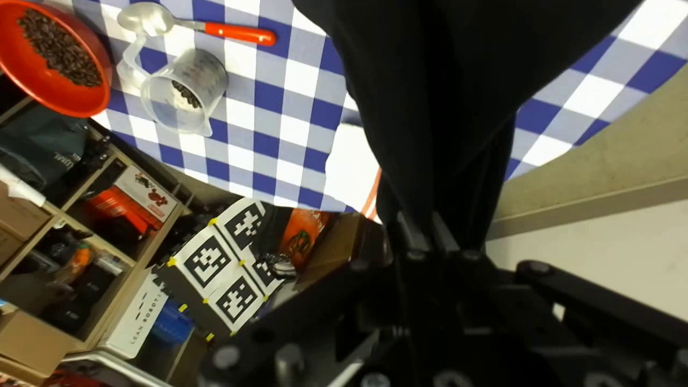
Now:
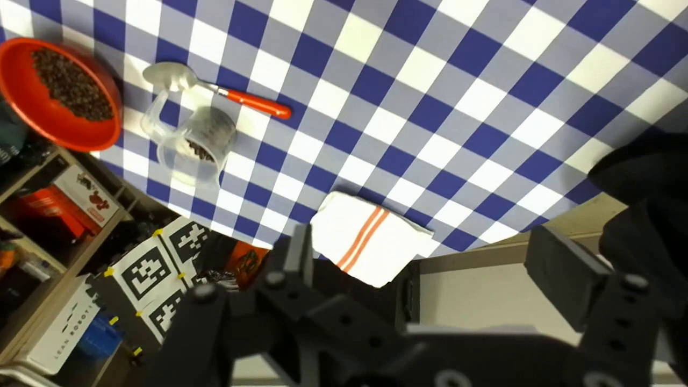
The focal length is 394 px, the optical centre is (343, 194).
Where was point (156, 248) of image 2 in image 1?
[213, 237]
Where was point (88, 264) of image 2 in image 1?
[154, 256]
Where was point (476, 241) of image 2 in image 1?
[520, 164]
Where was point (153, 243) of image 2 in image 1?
[210, 232]
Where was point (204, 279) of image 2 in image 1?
[264, 265]
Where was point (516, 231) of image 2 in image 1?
[568, 144]
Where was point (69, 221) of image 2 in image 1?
[133, 219]
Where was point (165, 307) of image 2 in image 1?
[231, 294]
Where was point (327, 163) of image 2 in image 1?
[328, 94]
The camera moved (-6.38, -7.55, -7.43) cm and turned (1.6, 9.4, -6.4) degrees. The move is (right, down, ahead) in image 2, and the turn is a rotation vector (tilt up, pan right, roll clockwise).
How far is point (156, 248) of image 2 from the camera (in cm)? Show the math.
In image 1: (213, 237)
Lens distortion: small
Corrected for the turn = (213, 237) rotated by (-1.6, -9.4, 6.4) degrees = (131, 232)
Disparity in x = 131 - 156 = -25 px
Pixels from centre = 131 - 343 = -212 px
Depth = (focal length * move right - pixels from centre * move ahead) / disparity = (394 * (-6.38) - (-212) * (-7.43)) / (-25) = (-2513.72 - 1575.16) / (-25) = -4088.88 / (-25) = 163.6 cm
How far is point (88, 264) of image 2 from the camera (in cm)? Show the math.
In image 1: (154, 256)
Lens distortion: small
Corrected for the turn = (154, 256) rotated by (-1.6, -9.4, 6.4) degrees = (59, 247)
Disparity in x = 59 - 88 = -29 px
Pixels from centre = 59 - 343 = -284 px
Depth = (focal length * move right - pixels from centre * move ahead) / disparity = (394 * (-6.38) - (-284) * (-7.43)) / (-29) = (-2513.72 - 2110.12) / (-29) = -4623.84 / (-29) = 159.4 cm
